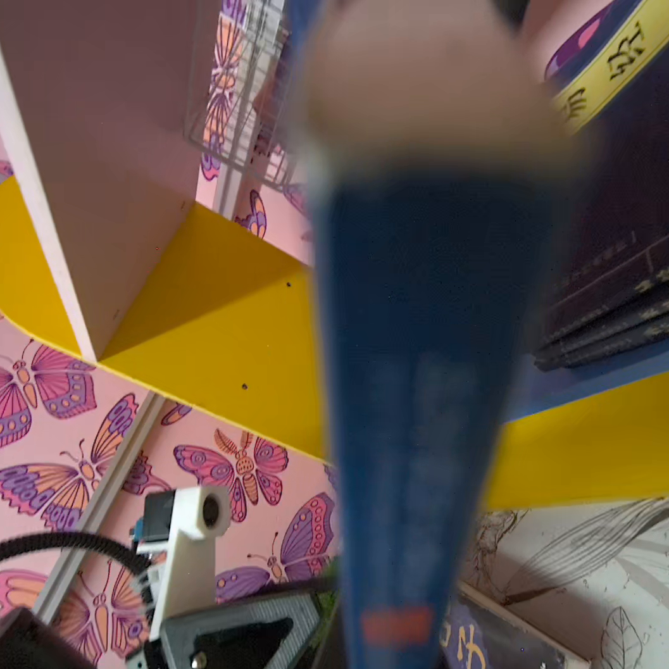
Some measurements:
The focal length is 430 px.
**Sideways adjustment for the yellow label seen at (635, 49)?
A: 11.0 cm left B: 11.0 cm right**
B

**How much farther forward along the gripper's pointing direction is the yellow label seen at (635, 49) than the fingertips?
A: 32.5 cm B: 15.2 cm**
B

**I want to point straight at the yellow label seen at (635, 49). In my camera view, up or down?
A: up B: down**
A

